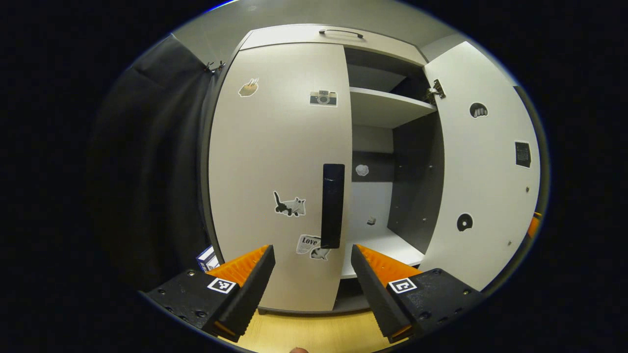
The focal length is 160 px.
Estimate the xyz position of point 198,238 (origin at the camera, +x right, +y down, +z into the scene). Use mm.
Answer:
(-625, 364, 622)

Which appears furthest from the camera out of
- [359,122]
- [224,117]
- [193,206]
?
[193,206]

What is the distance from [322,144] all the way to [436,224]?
34.5 centimetres

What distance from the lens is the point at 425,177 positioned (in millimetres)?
352

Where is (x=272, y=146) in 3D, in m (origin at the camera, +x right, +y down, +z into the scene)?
(-0.069, -0.060, 0.244)

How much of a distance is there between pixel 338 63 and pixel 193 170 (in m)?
0.793

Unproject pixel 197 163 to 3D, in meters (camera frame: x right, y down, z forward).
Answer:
(-0.597, -0.092, 0.636)

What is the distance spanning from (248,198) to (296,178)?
0.094 m

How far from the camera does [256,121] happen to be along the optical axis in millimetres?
239

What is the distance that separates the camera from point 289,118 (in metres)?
0.239

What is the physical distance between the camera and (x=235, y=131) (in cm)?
24.0

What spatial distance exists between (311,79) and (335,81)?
0.043 meters

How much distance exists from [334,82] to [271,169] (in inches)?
8.27

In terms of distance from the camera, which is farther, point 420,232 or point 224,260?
point 420,232

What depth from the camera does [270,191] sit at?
0.253m

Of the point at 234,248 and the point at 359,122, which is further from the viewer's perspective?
the point at 359,122

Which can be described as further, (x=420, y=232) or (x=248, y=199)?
(x=420, y=232)

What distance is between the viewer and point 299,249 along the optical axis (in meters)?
0.266

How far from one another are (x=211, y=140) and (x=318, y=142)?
199 millimetres

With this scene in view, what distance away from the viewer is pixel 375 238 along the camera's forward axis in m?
0.461

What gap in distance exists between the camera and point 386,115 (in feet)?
1.278

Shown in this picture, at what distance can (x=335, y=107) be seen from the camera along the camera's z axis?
23.7 centimetres

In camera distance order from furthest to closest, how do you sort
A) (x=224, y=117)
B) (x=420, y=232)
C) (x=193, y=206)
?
1. (x=193, y=206)
2. (x=420, y=232)
3. (x=224, y=117)
